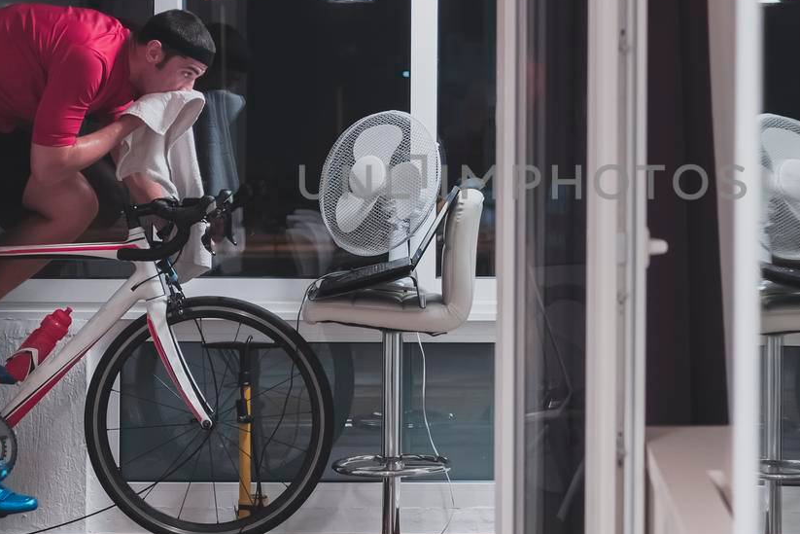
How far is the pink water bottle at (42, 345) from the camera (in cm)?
333.2
